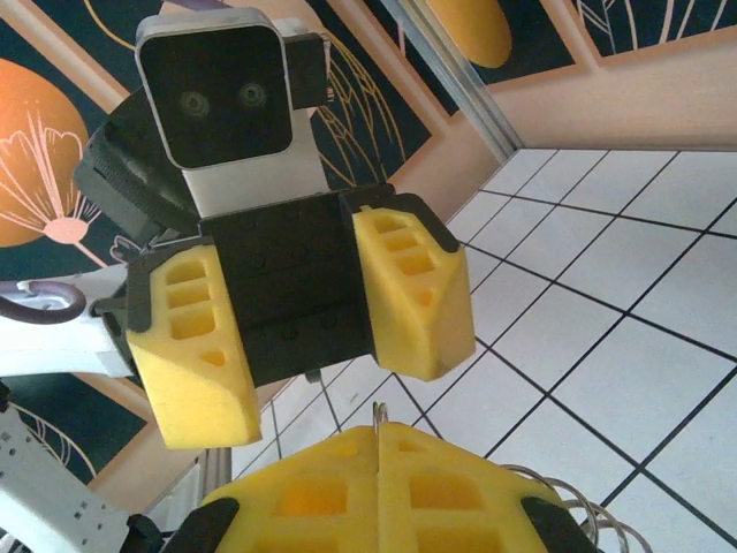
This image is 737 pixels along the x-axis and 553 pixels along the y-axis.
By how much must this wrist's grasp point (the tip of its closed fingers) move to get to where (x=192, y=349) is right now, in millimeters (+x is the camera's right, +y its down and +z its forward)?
(-43, -18, 14)

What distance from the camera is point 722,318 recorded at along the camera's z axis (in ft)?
1.10

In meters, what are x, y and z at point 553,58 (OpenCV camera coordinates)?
(0.236, -0.284, 0.574)

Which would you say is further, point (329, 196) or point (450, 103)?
point (450, 103)

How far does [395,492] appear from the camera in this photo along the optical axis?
0.06 m

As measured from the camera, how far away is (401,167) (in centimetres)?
78.6

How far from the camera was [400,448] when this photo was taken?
7.8 cm

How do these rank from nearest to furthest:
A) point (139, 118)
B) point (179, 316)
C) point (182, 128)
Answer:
point (179, 316)
point (182, 128)
point (139, 118)

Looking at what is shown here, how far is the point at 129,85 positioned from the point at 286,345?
0.64m

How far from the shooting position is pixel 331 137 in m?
0.74

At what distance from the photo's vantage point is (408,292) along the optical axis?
12.0 cm

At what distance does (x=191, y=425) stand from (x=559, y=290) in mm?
441

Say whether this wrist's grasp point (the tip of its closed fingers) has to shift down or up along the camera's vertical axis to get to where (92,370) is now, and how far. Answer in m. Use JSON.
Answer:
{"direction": "down", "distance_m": 0.021}

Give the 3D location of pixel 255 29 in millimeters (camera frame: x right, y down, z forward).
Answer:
(-34, -77, 137)

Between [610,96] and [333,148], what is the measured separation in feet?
1.33

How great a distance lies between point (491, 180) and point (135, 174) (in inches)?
25.44

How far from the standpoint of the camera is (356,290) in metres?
0.18

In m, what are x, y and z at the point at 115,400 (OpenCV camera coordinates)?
(-0.424, 0.200, 0.759)

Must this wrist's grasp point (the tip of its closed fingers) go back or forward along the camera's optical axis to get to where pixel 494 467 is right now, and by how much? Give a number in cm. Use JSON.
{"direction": "back", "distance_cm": 2.2}

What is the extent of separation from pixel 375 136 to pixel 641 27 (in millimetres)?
408

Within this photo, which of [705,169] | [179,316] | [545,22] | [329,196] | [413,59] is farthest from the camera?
[413,59]

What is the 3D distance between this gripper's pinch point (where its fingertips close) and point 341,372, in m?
0.59

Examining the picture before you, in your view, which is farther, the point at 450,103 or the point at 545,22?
the point at 450,103

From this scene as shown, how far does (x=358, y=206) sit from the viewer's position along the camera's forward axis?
160 millimetres

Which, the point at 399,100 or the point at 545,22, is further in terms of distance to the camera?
the point at 399,100

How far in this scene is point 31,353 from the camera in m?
0.28

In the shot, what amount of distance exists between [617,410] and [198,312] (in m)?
0.34
